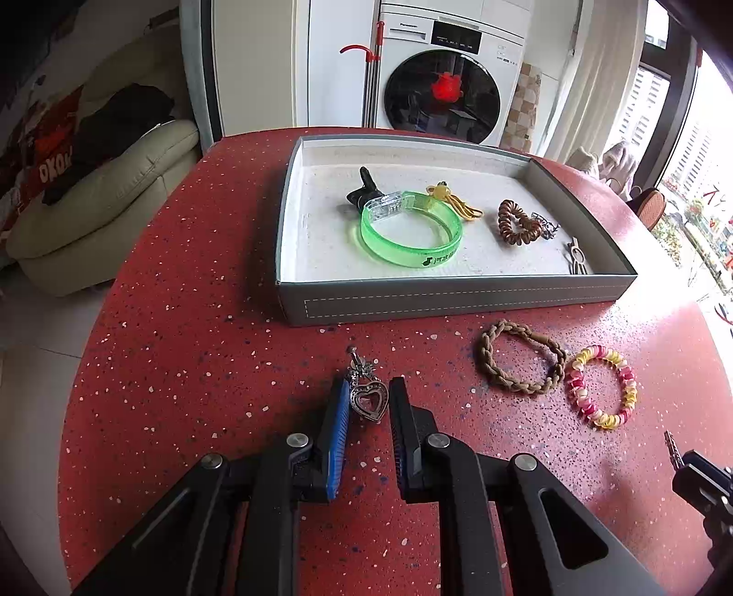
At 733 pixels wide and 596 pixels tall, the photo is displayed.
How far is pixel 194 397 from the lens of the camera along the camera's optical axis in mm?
127

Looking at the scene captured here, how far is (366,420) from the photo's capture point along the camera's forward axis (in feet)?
0.423

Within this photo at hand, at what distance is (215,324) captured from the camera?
0.508 feet

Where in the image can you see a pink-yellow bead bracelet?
[600, 386]

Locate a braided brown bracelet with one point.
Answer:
(520, 359)

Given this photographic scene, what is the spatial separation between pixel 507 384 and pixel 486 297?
5.2 centimetres

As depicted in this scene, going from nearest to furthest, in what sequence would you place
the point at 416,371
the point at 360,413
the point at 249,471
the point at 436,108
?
the point at 249,471
the point at 360,413
the point at 416,371
the point at 436,108

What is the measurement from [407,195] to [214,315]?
0.554ft

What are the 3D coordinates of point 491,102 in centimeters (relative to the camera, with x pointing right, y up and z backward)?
(51.4, 89.3, -86.9)

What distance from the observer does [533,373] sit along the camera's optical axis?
14.8 centimetres

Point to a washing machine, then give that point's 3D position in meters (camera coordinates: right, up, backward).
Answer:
(442, 78), at (0.288, 0.930, -0.804)

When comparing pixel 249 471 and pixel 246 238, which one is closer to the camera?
pixel 249 471

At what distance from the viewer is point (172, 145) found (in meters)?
0.566

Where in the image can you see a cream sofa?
(92,206)

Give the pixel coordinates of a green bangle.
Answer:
[410, 228]

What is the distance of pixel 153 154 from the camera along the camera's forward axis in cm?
50.1

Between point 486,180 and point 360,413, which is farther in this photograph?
point 486,180

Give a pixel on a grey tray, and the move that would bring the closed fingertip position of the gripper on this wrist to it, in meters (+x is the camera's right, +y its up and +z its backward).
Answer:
(458, 300), offset (0.050, 0.042, -0.023)

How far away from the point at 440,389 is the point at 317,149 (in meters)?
0.259

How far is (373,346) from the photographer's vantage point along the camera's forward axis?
15.3 centimetres

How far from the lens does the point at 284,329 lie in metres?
0.156

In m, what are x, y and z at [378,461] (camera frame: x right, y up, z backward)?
(0.004, -0.068, -0.118)

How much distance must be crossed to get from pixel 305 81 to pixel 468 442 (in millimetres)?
1242
